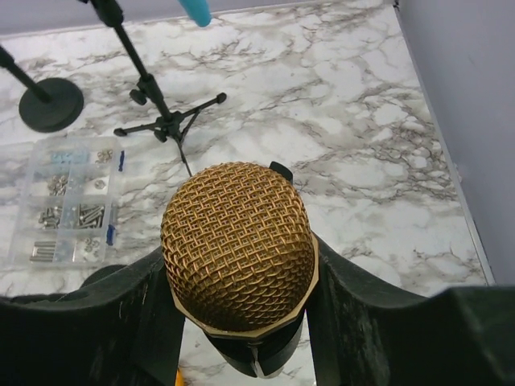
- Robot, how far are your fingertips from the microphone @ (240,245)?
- 0.058 m
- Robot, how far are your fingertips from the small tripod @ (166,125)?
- 0.363 m
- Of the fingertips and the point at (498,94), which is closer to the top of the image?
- the point at (498,94)
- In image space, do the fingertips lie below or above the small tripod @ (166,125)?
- below
